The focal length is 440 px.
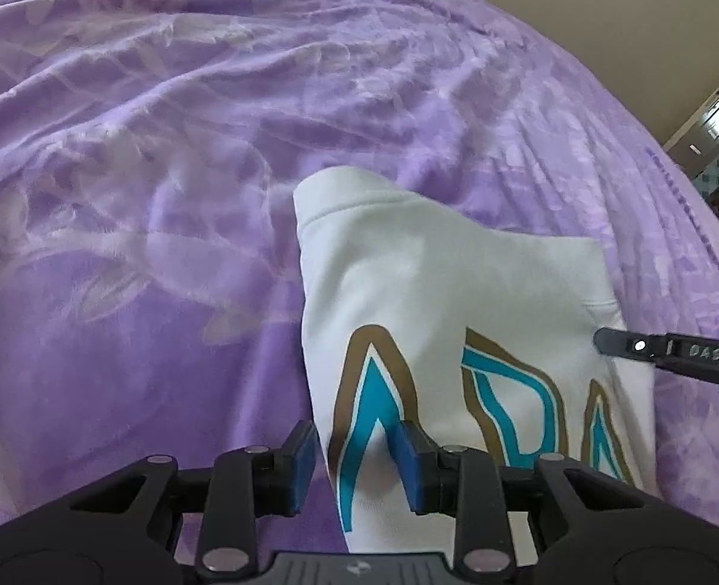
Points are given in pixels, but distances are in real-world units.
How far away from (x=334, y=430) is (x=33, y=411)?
0.380 feet

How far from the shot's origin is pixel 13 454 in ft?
0.375

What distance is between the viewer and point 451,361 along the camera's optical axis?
20.0cm

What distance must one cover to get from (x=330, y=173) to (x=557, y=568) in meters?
0.207

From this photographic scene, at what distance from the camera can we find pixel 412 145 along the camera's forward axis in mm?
337

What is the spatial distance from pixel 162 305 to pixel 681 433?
1.408 feet

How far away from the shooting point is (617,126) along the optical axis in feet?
2.389

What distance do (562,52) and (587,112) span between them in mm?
298

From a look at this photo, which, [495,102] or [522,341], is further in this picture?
[495,102]

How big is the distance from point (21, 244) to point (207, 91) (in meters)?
0.166

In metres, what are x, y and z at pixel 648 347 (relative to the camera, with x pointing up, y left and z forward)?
(-0.033, -0.189, 0.244)

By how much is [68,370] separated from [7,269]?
5.4 centimetres

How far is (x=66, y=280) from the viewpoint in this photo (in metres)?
0.155

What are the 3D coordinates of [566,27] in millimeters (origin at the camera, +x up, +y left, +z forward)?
(1216, -926, 1585)

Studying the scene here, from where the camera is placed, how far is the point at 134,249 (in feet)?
0.586

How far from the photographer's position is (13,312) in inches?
5.39

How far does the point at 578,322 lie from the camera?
260mm

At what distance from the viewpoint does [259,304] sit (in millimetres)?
198

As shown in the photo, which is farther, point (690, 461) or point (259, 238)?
point (690, 461)

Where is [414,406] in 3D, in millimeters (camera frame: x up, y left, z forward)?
(-47, -23, 178)

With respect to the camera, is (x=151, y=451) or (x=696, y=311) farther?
(x=696, y=311)

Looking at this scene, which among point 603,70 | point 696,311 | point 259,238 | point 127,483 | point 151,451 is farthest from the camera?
point 603,70

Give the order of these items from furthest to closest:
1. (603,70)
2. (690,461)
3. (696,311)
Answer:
1. (603,70)
2. (696,311)
3. (690,461)
